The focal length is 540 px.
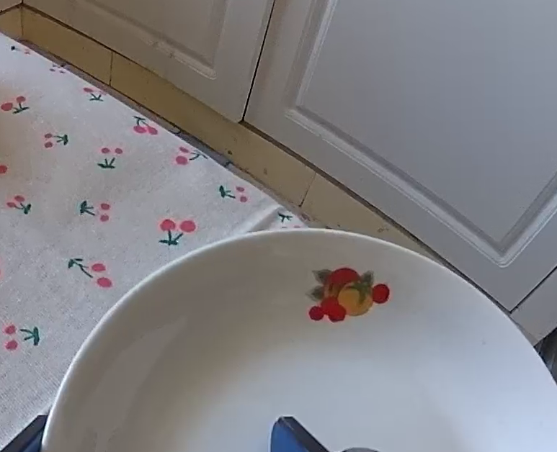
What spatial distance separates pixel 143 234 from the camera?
21.1cm

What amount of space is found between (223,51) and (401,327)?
0.80m

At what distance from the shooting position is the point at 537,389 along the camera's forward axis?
168 millimetres

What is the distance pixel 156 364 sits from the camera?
0.15m

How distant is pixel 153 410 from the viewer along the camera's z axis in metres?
0.14

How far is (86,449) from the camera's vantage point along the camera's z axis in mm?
119

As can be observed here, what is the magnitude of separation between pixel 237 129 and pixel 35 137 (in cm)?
77.1

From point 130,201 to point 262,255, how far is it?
7.9 cm

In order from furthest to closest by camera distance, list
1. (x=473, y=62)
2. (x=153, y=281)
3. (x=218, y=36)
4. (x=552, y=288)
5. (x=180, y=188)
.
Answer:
(x=218, y=36) → (x=552, y=288) → (x=473, y=62) → (x=180, y=188) → (x=153, y=281)

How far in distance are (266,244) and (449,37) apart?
2.038ft

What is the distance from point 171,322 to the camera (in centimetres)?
15.2

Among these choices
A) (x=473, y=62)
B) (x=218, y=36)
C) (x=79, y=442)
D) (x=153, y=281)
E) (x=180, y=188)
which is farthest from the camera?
(x=218, y=36)

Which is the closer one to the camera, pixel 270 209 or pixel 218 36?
pixel 270 209

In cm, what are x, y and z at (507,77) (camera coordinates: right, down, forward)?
(31.4, -20.5, 66.1)

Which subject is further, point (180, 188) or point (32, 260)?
point (180, 188)

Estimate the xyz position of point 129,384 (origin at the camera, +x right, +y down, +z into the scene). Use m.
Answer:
(-0.040, 0.043, 0.137)

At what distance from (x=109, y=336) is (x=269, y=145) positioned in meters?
0.85

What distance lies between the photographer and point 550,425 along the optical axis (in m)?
0.16

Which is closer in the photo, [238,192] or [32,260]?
[32,260]

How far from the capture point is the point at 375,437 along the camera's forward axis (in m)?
0.16

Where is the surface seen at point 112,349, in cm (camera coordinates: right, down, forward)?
(-4.3, 3.2, 13.4)

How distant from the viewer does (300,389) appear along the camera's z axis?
0.540 feet

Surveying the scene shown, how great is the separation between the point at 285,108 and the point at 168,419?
808mm
